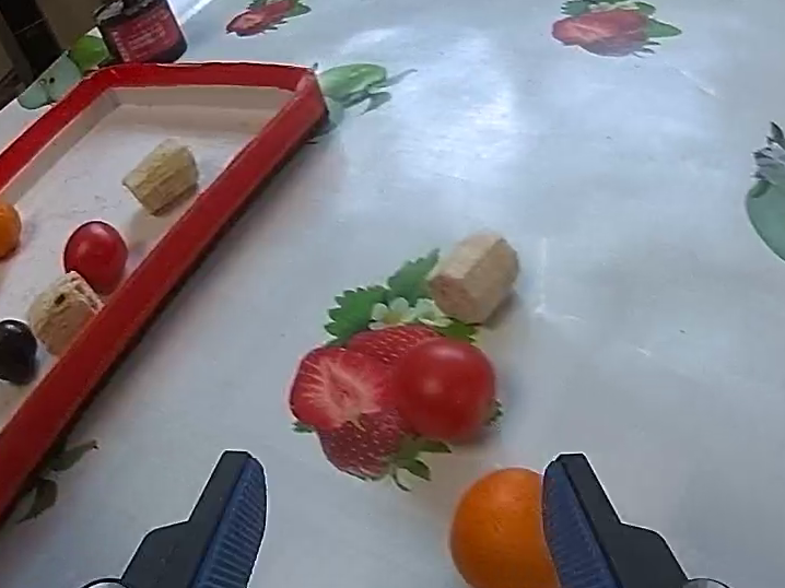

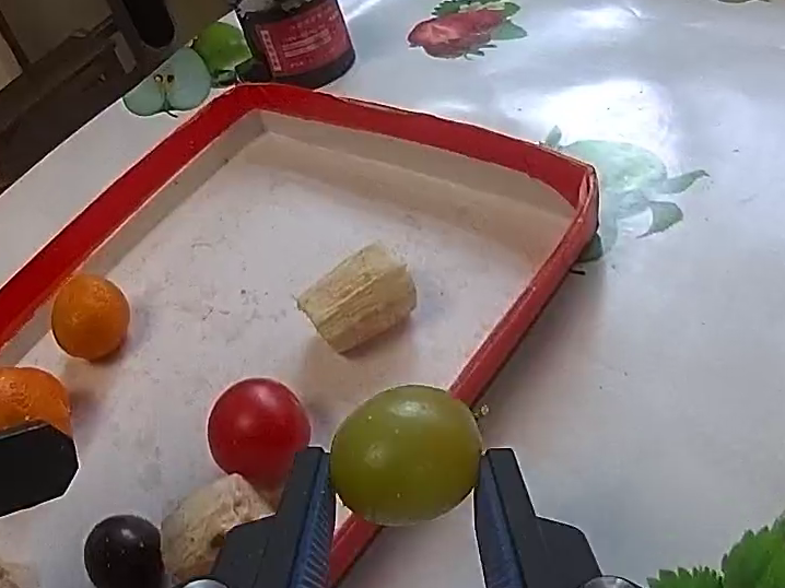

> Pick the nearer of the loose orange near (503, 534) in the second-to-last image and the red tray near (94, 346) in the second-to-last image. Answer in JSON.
{"estimate": "loose orange"}
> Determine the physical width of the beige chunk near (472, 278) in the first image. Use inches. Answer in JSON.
{"estimate_in": 1.3}
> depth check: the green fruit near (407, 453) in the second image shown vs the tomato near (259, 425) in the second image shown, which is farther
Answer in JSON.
{"estimate": "tomato"}
